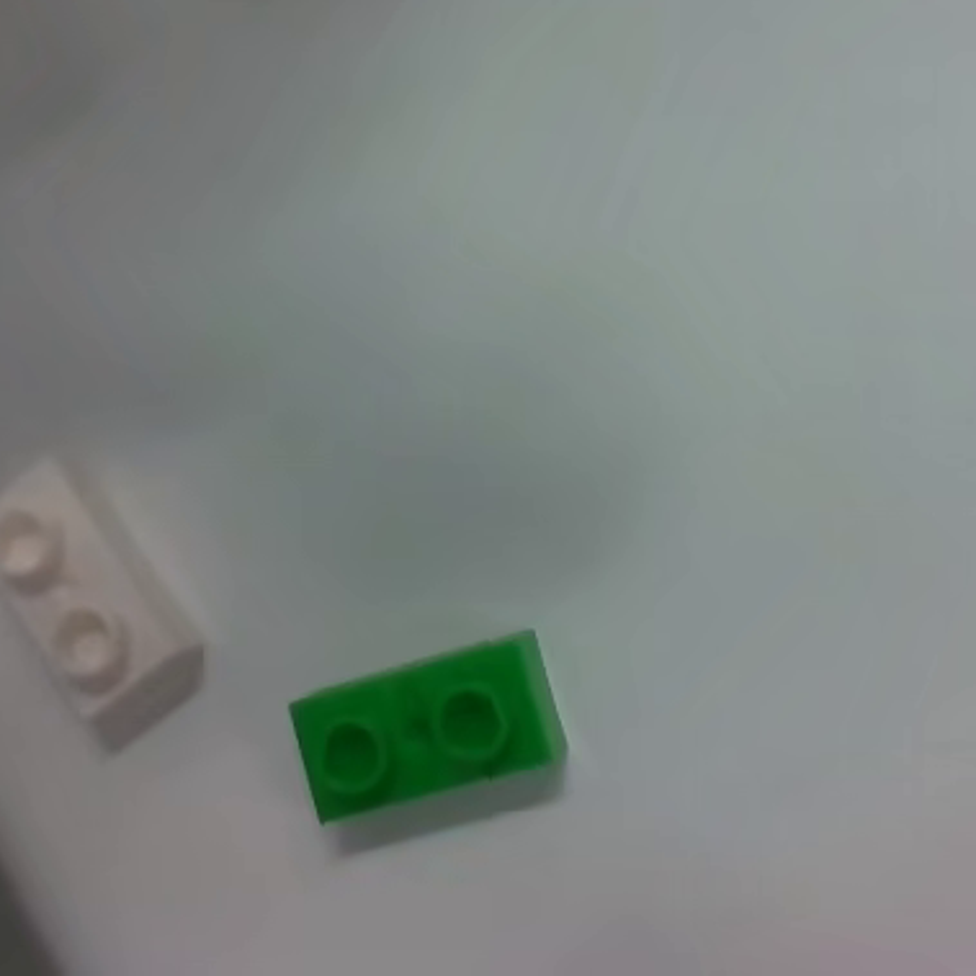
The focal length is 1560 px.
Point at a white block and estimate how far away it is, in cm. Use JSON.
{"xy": [119, 647], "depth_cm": 19.7}
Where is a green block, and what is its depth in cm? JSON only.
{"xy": [469, 717], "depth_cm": 18.9}
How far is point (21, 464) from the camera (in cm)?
21.5
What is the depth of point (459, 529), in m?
0.201
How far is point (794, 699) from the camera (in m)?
0.190
